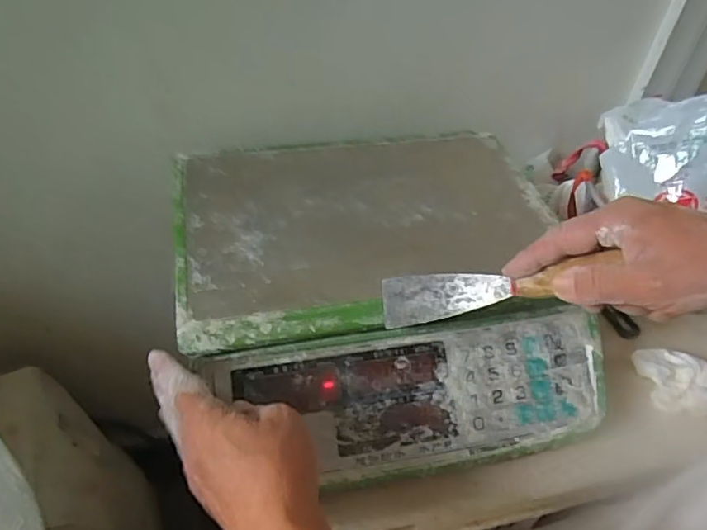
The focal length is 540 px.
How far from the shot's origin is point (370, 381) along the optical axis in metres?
0.40

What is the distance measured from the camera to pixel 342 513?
388 mm

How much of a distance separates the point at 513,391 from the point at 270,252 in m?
0.22

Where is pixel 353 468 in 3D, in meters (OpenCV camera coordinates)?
(0.000, 0.144, 0.384)

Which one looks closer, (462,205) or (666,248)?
(666,248)

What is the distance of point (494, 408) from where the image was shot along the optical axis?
1.351 feet

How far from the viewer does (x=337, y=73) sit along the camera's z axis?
56.0cm

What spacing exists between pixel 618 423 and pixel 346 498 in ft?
0.80

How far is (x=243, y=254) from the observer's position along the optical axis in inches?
16.80

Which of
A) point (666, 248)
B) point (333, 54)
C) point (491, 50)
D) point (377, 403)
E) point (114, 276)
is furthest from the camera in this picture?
point (114, 276)

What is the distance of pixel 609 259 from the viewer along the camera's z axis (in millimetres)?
328

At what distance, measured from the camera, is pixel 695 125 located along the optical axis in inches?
19.80

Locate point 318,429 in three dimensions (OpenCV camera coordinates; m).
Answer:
(-0.025, 0.117, 0.387)

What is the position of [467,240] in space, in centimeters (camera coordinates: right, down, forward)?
(9.5, -2.0, 45.6)

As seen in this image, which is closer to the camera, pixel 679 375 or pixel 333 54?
pixel 679 375

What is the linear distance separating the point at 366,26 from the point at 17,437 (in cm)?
55.2

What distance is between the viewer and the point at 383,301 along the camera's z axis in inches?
15.68

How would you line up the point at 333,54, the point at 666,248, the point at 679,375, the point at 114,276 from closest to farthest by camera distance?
the point at 666,248
the point at 679,375
the point at 333,54
the point at 114,276

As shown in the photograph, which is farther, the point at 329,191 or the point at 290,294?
the point at 329,191

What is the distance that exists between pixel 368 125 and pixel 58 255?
38.8 cm

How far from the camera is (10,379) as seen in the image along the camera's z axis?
618mm

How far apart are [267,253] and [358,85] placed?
0.819 feet

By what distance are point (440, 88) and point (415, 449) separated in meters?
0.40
